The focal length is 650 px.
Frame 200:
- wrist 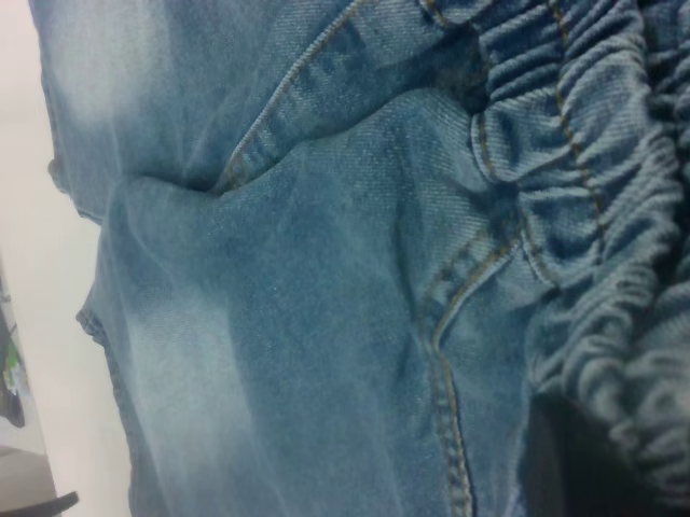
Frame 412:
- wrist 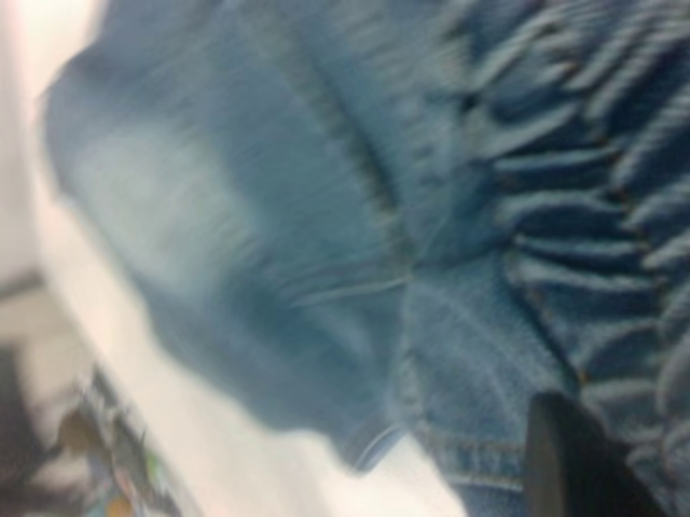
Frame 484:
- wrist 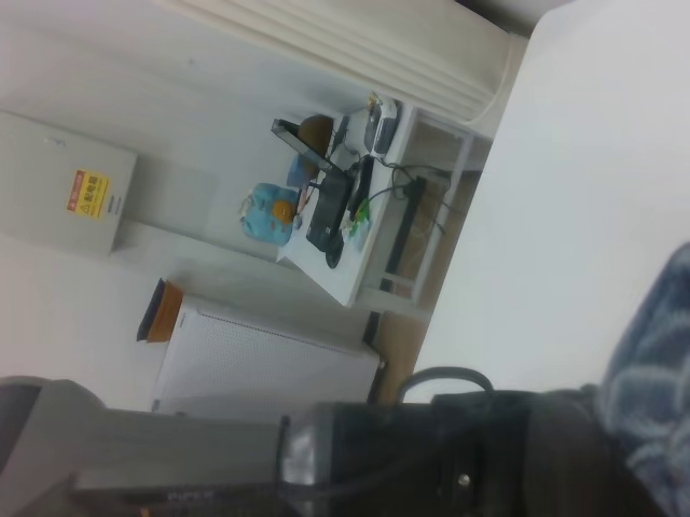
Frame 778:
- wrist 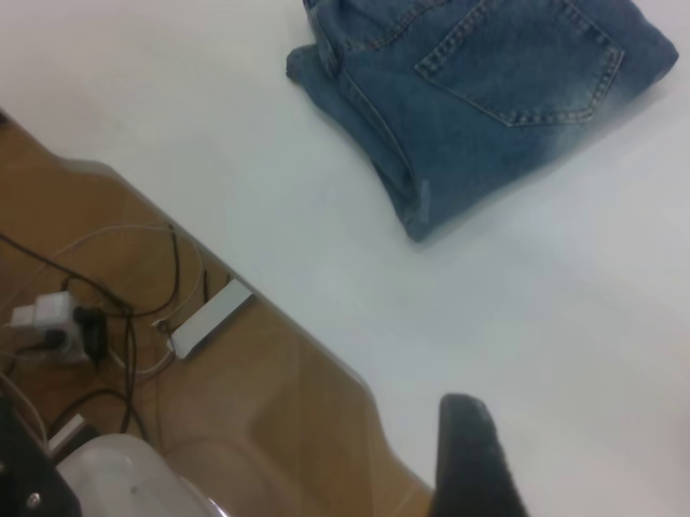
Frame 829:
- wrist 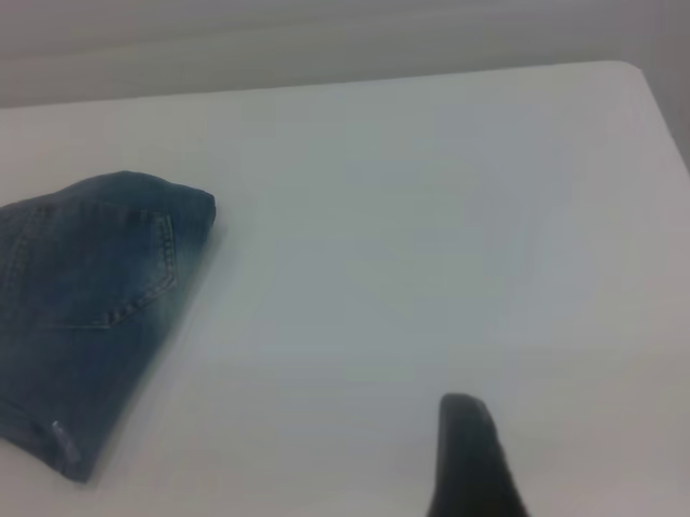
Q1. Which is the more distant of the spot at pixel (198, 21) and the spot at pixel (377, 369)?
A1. spot at pixel (198, 21)

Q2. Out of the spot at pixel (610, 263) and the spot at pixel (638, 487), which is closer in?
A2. spot at pixel (638, 487)

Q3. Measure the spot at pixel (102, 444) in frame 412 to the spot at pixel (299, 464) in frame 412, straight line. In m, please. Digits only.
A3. 2.347

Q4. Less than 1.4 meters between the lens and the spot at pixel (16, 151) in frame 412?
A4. yes

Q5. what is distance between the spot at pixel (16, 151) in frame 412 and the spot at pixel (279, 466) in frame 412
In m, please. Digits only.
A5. 0.426

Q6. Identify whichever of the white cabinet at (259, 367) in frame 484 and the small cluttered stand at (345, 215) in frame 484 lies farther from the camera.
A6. white cabinet

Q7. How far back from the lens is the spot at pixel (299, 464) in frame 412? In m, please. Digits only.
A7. 0.486

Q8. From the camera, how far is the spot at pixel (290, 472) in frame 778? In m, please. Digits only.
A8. 1.372

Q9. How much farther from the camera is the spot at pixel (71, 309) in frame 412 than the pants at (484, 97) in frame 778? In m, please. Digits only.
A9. 0.391

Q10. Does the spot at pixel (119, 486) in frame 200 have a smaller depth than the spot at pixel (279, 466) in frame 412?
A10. no

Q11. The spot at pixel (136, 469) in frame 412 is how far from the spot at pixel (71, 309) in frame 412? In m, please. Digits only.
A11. 1.450

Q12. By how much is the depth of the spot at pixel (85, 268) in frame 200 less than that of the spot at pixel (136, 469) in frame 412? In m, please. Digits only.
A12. 1.605

